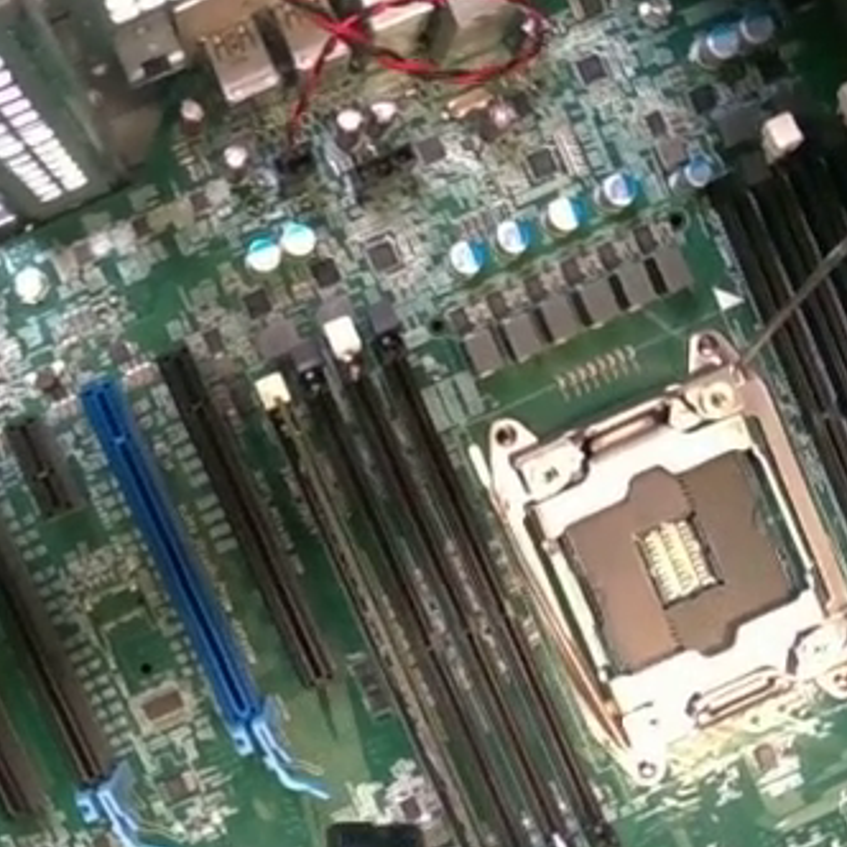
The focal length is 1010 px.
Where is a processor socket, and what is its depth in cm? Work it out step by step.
Location: (669, 554)
Edges: (618, 414), (744, 710)
Size in pixels = sqrt((744 - 618)^2 + (710 - 414)^2) = 322 px
Actual size ≈ 8.3 cm
Distance = focal length * actual size / size in pixels = 1010 * 8.3 / 322 = 26.0 cm
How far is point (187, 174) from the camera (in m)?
0.251
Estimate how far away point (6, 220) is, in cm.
24.2
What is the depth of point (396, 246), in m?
0.253
